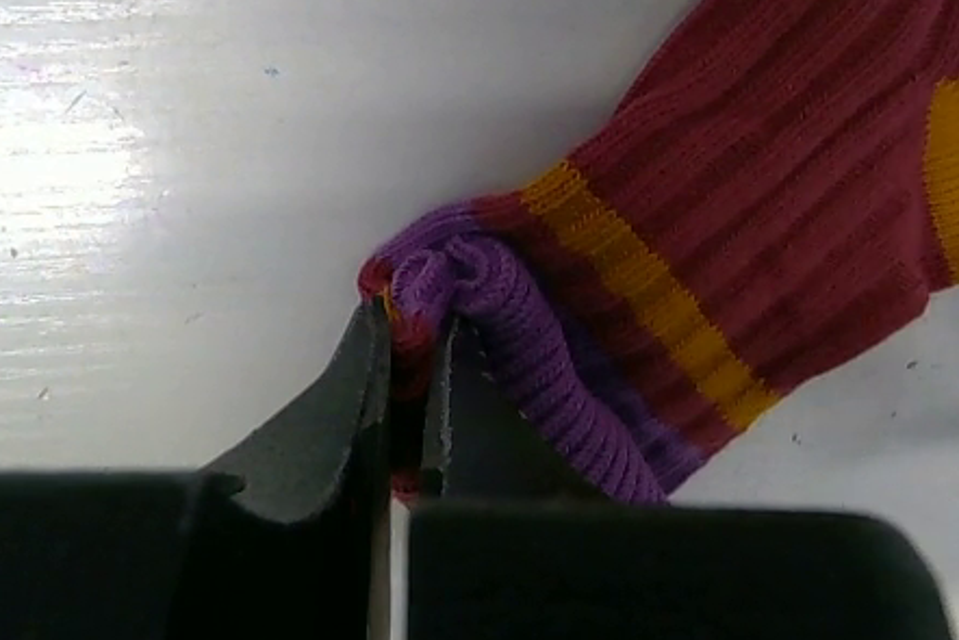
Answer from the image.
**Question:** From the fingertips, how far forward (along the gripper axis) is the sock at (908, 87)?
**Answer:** About 34 millimetres along the axis.

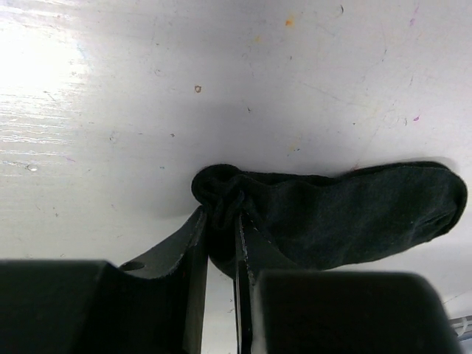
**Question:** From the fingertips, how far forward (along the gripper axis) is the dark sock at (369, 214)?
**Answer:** About 23 millimetres along the axis.

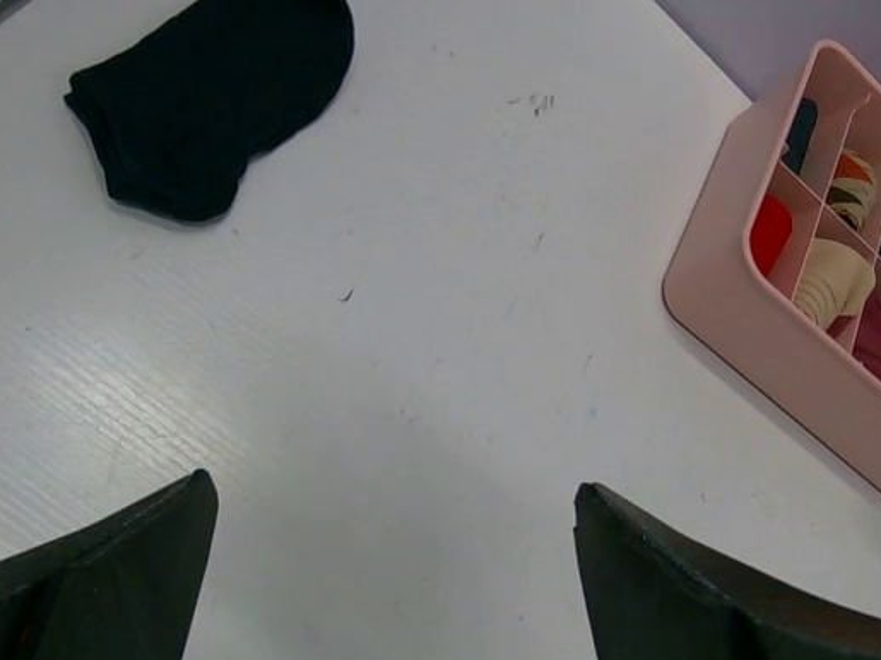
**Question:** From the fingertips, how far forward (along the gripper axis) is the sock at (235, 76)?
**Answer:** About 292 millimetres along the axis.

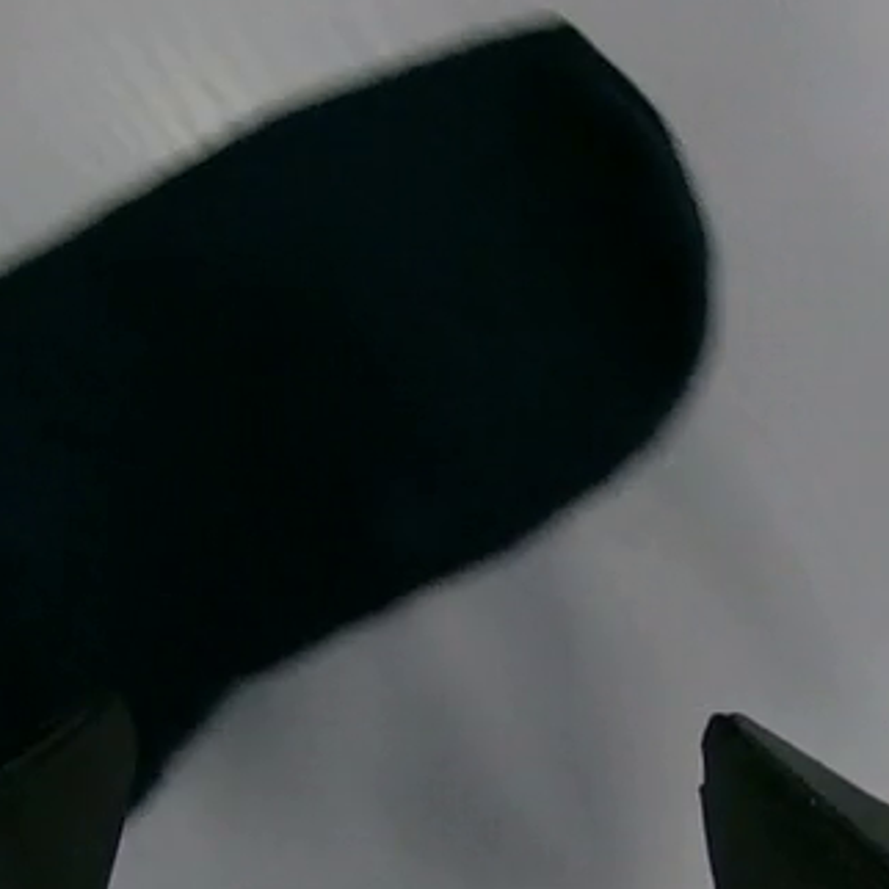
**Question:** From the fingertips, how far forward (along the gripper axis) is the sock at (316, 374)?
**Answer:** About 65 millimetres along the axis.

